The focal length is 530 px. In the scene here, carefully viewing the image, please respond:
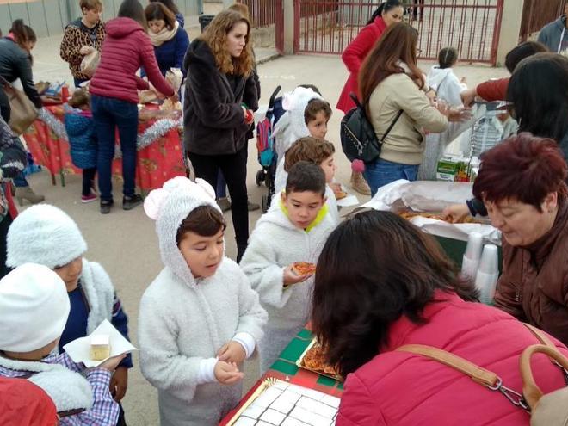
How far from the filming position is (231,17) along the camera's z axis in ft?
11.7

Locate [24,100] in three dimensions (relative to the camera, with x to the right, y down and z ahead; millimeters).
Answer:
(-2351, -1022, 4714)

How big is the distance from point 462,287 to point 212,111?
104 inches

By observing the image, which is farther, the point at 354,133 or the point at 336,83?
the point at 336,83

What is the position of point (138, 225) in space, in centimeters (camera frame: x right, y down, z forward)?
(-143, 12, 518)

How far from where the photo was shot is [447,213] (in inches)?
120

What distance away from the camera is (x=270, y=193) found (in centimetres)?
499

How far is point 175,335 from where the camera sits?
2.05 meters

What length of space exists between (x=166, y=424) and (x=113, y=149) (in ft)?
11.4

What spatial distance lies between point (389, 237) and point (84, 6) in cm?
551

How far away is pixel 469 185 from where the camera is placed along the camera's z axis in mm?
3248

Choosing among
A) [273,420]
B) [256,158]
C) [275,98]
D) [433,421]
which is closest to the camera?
[433,421]

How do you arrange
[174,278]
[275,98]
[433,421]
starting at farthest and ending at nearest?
[275,98]
[174,278]
[433,421]

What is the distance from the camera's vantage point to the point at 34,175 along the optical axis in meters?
6.39

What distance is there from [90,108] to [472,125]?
11.7 feet

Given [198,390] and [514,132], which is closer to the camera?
[198,390]

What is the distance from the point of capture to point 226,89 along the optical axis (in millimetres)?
3809

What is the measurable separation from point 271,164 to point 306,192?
7.86 feet

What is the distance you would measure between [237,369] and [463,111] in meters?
2.94

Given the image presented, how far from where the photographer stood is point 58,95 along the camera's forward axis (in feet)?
18.7

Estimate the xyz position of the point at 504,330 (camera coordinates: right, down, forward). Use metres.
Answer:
(0.52, 0.28, 1.26)

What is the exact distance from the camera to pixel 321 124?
4132mm

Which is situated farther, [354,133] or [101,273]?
[354,133]
